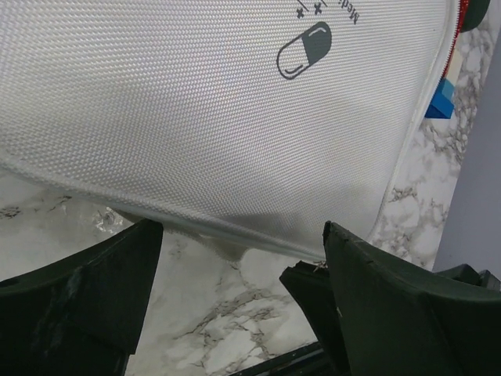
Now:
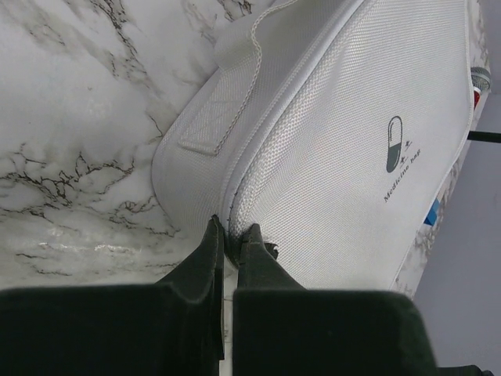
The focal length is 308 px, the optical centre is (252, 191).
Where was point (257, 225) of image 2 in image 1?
moved
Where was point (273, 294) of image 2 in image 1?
on the gripper
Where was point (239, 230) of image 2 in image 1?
moved
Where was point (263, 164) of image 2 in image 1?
out of view
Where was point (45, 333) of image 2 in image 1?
on the gripper
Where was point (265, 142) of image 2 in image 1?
out of view
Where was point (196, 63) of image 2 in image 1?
out of view
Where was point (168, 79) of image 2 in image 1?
out of view
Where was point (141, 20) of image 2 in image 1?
out of view
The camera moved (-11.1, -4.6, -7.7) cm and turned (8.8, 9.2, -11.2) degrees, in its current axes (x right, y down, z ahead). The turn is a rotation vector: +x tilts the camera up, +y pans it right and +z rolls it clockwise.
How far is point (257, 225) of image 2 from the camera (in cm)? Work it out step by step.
In image 1: it moved, so can't triangulate
Depth by eye ≈ 13.3 cm
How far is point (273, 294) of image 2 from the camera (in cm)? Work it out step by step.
In image 1: it moves with the camera, so can't triangulate
Depth by eye ≈ 3.3 cm
